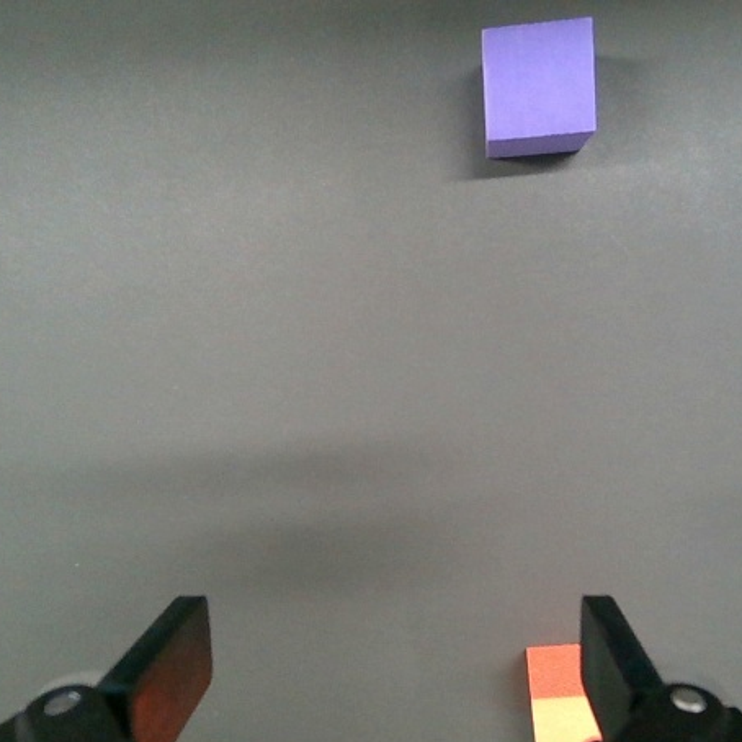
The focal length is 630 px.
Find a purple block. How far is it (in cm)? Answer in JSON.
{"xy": [538, 66], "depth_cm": 35.2}
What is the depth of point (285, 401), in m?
0.459
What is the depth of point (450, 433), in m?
0.453
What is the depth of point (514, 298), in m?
0.430
